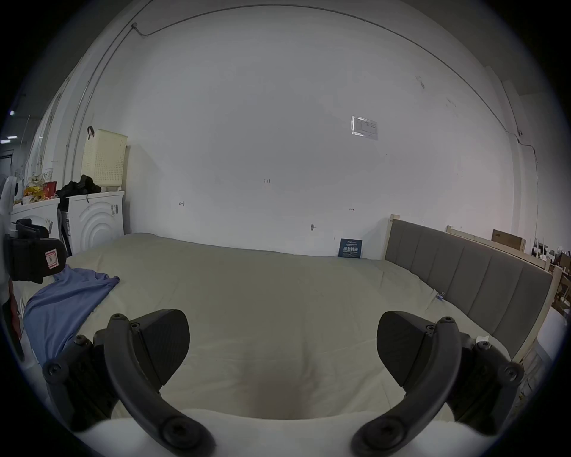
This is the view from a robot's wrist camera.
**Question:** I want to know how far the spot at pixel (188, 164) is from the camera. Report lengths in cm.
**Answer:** Its depth is about 105.9 cm.

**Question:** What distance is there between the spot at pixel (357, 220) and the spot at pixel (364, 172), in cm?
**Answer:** My estimate is 35.5 cm.

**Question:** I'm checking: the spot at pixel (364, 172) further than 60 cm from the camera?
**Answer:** yes

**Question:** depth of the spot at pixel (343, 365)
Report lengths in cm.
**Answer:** I'd estimate 30.4 cm.

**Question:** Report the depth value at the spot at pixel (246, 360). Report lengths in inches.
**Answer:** Roughly 12.0 in from the viewpoint.

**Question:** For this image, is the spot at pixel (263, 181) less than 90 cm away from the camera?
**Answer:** no

